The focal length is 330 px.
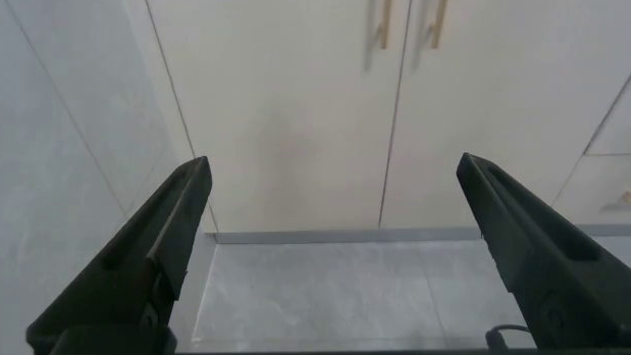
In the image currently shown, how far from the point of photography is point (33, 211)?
35.1cm

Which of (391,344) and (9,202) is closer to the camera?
(9,202)

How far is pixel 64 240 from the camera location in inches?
15.46

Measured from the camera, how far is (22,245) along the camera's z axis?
0.337 m

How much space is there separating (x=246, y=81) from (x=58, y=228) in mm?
360

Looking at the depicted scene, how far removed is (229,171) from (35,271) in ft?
1.316

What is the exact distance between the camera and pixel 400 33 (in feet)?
1.801

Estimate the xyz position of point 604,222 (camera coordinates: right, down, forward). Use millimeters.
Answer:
(757, 117, 859)

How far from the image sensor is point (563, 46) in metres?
0.570

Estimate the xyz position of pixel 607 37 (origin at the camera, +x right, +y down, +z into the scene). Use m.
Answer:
(0.498, -0.239, 0.564)

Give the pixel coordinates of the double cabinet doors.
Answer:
(395, 96)

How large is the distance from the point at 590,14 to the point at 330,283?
0.750 metres

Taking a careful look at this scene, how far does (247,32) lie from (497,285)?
2.727ft

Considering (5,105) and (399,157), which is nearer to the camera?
(5,105)

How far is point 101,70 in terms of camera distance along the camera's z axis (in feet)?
1.534

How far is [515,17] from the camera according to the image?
1.766ft

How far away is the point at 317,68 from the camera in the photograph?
0.581 m
